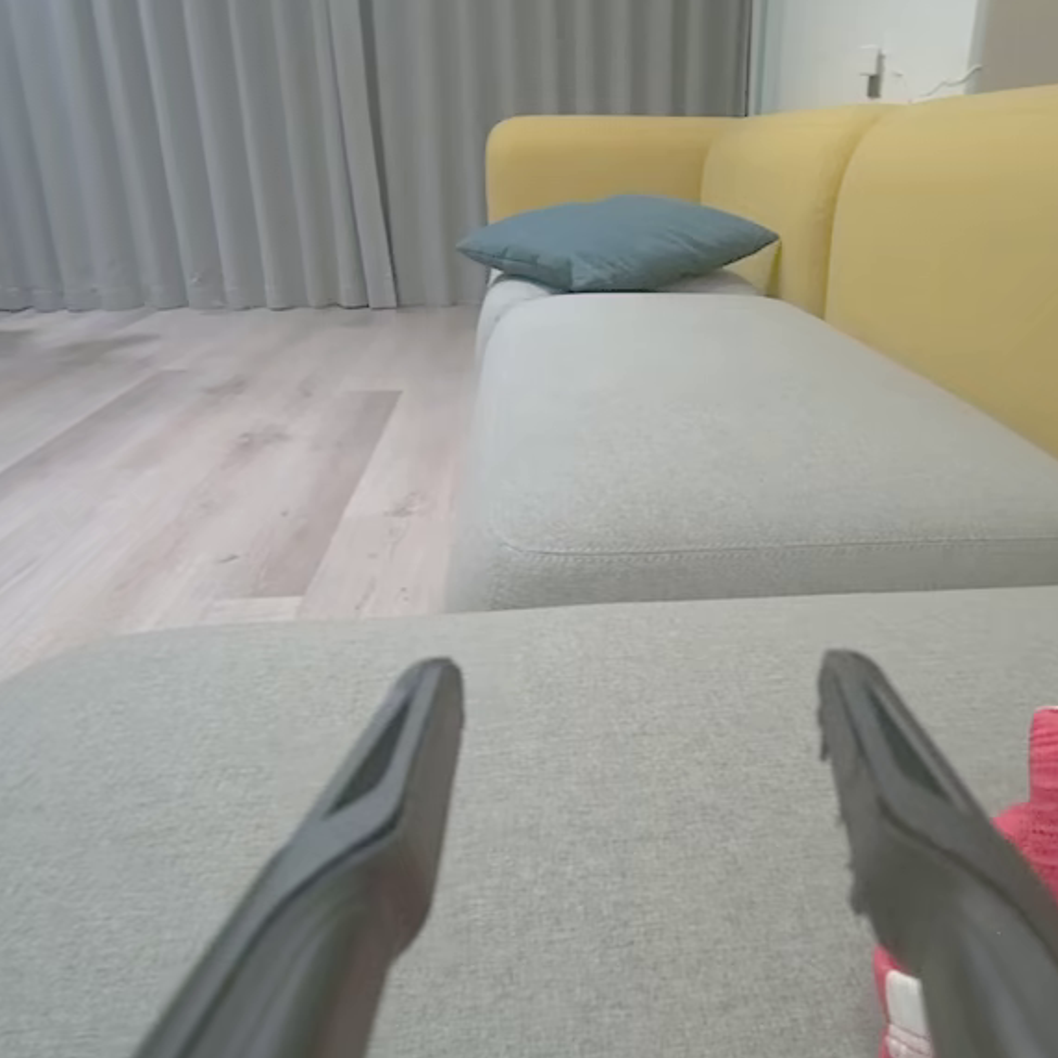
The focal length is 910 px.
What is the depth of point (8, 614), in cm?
125.8
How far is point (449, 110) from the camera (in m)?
3.383
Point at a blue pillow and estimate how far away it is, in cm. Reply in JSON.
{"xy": [629, 243], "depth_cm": 167.7}
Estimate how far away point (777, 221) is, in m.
1.854
